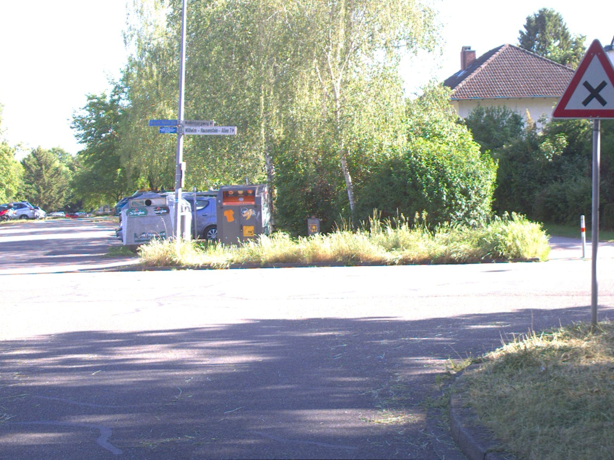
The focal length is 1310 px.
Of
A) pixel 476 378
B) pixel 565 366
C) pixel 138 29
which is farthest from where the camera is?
pixel 138 29

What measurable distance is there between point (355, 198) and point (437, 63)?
18.4ft

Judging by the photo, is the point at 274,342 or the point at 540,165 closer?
the point at 274,342

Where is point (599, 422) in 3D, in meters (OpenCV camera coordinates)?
(1.76, 1.15, 7.92)

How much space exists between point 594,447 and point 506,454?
0.49 m

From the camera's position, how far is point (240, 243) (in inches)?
1361

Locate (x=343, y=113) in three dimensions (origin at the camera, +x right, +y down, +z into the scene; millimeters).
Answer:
(984, -3122, 35450)

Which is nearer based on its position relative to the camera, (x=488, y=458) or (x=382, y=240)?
(x=488, y=458)

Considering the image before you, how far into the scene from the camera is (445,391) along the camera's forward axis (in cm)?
1039

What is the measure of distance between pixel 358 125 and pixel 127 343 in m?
20.3

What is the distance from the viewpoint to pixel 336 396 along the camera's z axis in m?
10.2

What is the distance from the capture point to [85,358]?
13.0 m

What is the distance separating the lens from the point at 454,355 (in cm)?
1273

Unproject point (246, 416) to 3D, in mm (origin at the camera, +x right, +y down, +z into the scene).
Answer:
(-433, 1330, 9404)

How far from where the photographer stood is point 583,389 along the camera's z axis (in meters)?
9.10

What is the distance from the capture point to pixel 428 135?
38.4 metres

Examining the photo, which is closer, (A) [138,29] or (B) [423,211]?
(B) [423,211]

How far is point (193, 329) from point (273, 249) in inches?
615

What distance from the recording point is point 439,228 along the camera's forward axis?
116ft

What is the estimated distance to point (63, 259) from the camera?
117ft

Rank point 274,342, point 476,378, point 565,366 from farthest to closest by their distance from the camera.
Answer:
point 274,342 → point 476,378 → point 565,366

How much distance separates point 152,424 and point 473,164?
25986 millimetres

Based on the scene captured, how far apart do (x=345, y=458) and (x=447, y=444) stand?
0.76 meters
